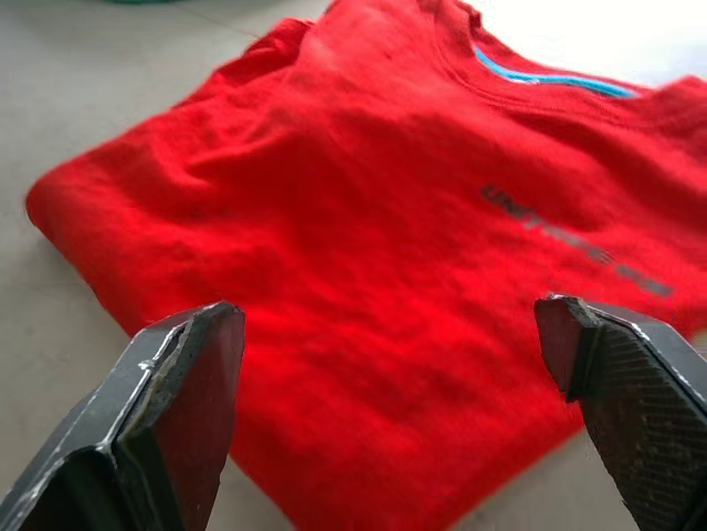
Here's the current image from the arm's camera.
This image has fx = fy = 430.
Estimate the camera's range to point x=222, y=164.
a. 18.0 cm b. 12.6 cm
a
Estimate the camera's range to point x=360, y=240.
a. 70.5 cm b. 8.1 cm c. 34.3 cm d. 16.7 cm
d
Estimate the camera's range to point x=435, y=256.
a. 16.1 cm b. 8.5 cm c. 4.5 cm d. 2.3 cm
a
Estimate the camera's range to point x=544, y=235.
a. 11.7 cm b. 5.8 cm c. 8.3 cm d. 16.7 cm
d
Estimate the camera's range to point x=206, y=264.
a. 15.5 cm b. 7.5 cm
a
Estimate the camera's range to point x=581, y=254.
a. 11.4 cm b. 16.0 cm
b
